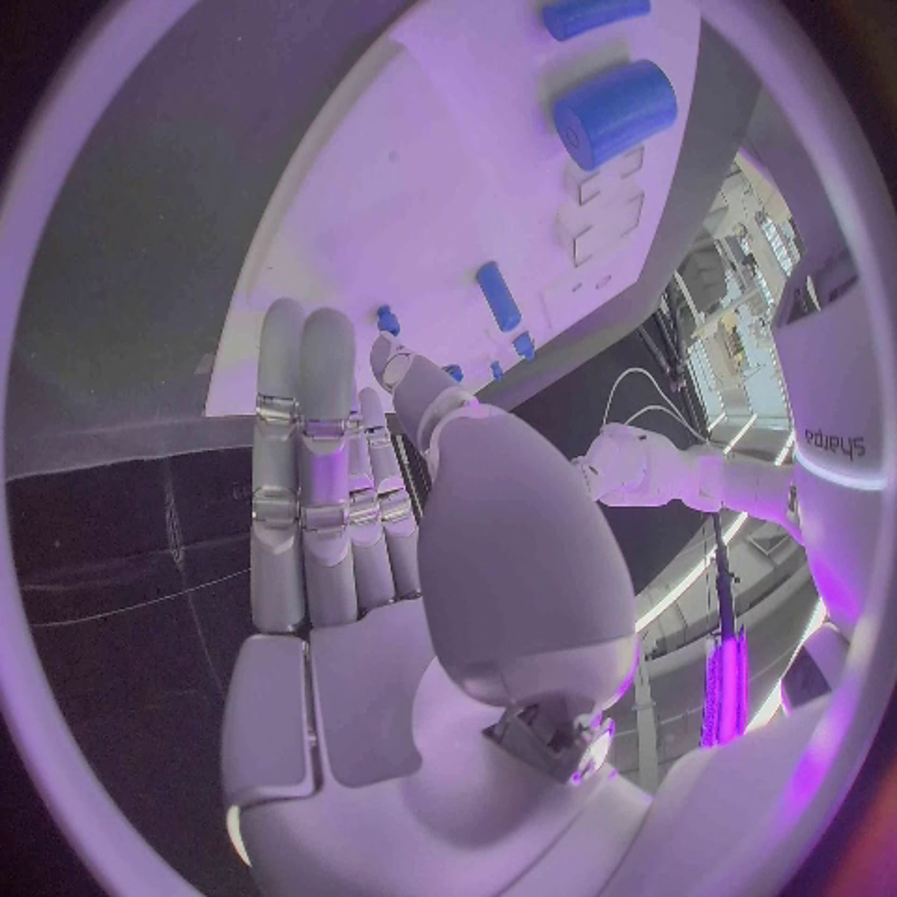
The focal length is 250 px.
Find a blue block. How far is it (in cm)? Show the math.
Location: (505, 313)
Edges: (482, 265), (513, 327)
Size in the image = sqrt((513 - 482)**2 + (327 - 265)**2) = 69 px
Physical size ~ 4.4 cm
Depth = focal length * physical size / size in the image = 250 * 4.4 / 69 = 15.9 cm
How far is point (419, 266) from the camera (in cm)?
14.5
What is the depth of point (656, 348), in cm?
58.9
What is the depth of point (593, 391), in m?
0.70
